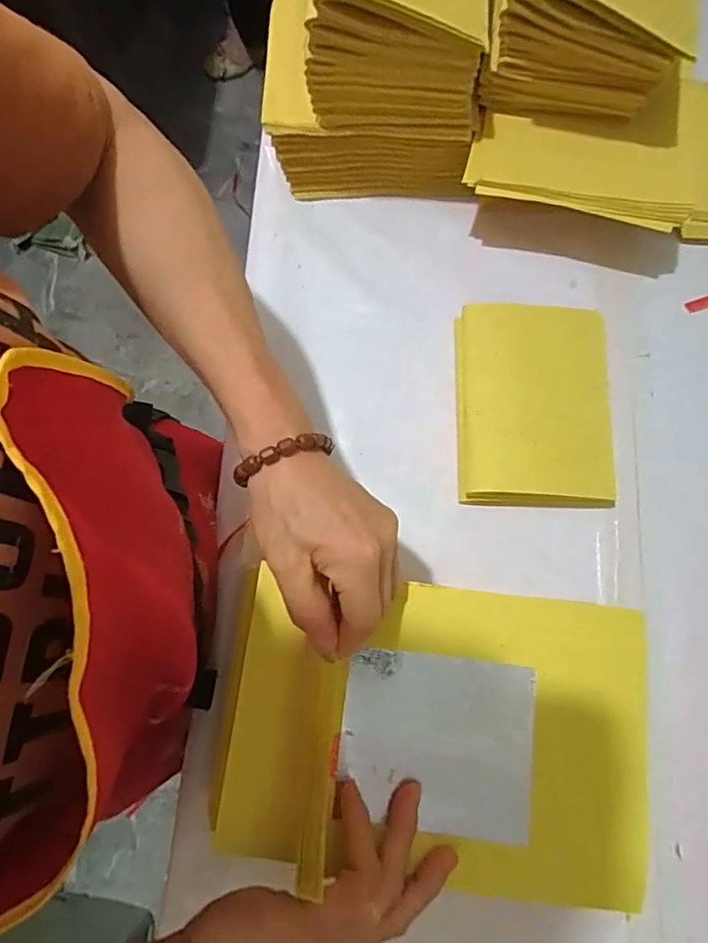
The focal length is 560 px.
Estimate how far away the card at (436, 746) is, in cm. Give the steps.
Endpoints: (339, 749), (532, 749)
Physical span: about 10.7 cm
Span in the image = 532 - 339 = 193 px
Depth = focal length * physical span / span in the image = 560 * 10.7 / 193 = 31.0 cm
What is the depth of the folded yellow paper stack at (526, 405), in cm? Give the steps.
Endpoints: (538, 306), (538, 507)
Physical span: about 15.3 cm
Span in the image = 507 - 306 = 201 px
Depth = focal length * physical span / span in the image = 560 * 15.3 / 201 = 42.6 cm
